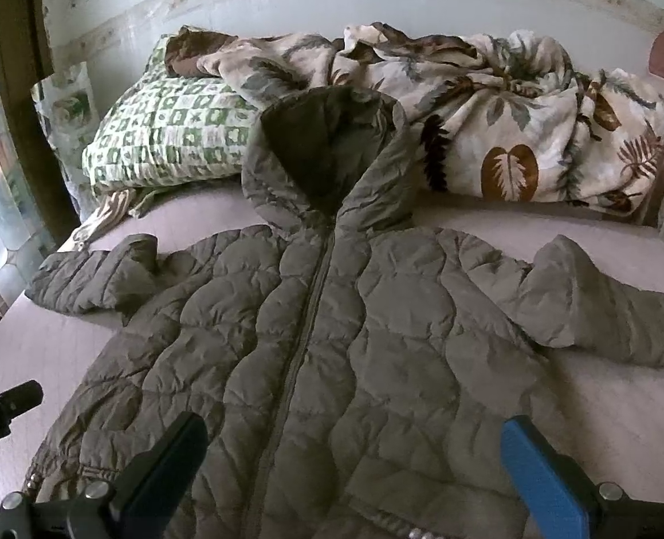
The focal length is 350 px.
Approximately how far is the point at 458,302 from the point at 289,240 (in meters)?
0.26

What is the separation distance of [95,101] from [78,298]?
0.90 meters

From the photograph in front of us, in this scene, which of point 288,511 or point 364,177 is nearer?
point 288,511

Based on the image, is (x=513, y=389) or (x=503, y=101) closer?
(x=513, y=389)

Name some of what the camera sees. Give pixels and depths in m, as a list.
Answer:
- crumpled leaf-print blanket [505, 118]: 0.559 m
- olive quilted hooded coat [344, 342]: 0.356 m
- green-checked pillow [167, 136]: 0.610 m

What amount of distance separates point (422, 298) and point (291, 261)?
184 mm

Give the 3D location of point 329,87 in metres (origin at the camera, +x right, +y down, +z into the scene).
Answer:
(-0.007, -0.300, 0.526)

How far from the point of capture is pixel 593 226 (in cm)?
54.7

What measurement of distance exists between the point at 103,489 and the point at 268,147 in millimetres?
513

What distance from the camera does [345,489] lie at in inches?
8.85

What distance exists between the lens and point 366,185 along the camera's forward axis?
513mm

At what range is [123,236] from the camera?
0.64m

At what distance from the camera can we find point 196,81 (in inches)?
25.32

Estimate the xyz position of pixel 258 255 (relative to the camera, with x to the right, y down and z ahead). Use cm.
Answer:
(-10.3, -2.0, 48.3)

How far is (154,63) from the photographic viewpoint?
0.76 meters

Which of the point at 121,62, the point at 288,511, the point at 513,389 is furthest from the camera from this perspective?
the point at 121,62

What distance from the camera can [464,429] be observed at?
252 mm

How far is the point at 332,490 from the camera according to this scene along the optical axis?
0.737 ft
